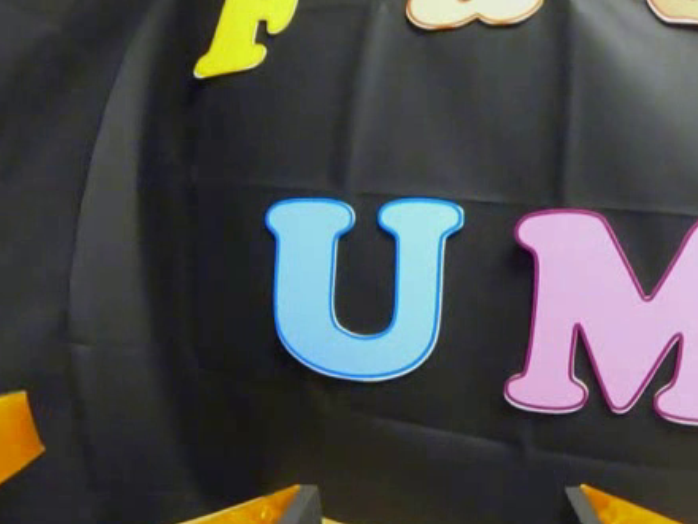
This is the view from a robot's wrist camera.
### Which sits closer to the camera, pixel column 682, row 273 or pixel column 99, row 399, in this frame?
pixel column 682, row 273

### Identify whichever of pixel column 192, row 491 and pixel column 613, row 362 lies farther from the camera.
pixel column 192, row 491

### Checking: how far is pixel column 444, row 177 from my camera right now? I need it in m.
about 0.748 metres

